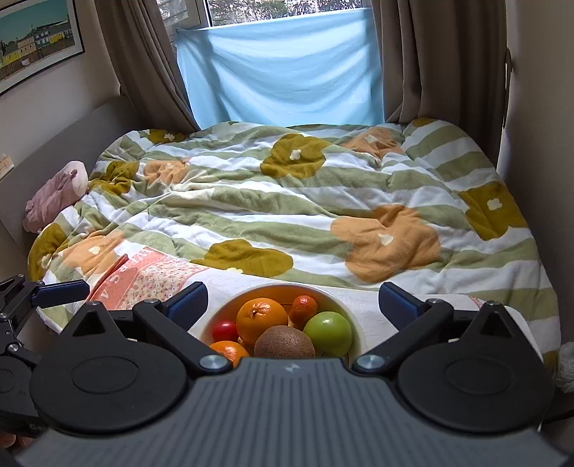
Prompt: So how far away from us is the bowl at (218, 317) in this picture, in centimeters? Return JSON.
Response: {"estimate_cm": 31.9}

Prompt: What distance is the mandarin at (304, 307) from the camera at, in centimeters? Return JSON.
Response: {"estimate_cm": 30.4}

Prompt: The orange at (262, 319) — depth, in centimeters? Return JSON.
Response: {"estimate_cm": 28.4}

